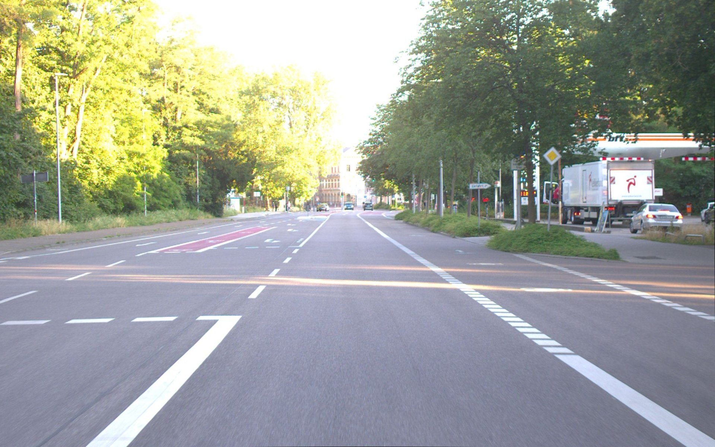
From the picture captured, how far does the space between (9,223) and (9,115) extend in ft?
19.9

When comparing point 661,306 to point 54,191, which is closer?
point 661,306

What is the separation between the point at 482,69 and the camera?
37.6 meters

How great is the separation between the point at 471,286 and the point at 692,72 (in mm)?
19957

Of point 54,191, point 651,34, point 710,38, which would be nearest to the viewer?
point 651,34

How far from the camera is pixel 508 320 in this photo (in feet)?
54.1

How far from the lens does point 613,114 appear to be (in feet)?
137

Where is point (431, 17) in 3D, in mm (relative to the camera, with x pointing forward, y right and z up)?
(40866, 2427, 6410)

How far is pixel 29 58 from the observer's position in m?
67.0

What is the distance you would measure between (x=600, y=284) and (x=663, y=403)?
1442 centimetres

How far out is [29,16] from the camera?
63.3m

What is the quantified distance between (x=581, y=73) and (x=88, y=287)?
2031 centimetres

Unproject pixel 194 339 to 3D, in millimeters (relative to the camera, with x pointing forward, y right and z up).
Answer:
(13956, -1754, -1309)

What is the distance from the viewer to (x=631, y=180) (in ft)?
230

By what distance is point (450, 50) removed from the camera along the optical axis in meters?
43.1

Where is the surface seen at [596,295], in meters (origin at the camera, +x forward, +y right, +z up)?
(20.96, 3.96, -1.25)

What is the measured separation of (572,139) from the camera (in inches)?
1513

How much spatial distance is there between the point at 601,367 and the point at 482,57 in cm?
2674

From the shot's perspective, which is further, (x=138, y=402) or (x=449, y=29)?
(x=449, y=29)

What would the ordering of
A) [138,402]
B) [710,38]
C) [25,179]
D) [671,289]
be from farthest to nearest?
[25,179], [710,38], [671,289], [138,402]

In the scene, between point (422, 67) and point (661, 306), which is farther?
point (422, 67)

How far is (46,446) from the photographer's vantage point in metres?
7.88

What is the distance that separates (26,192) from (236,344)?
54.6 metres
